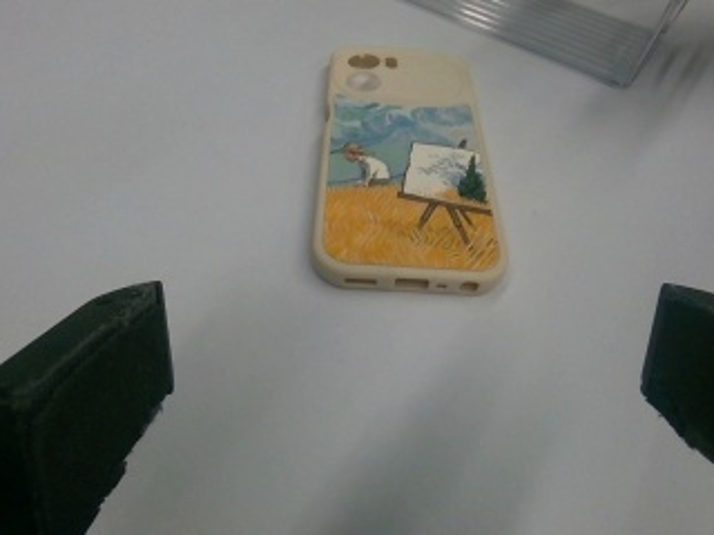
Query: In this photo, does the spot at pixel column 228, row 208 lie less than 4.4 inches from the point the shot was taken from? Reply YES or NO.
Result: NO.
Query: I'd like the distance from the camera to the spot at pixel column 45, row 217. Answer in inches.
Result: 8.3
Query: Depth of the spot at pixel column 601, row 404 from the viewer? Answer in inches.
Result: 6.9
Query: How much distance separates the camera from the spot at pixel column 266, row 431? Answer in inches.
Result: 6.4
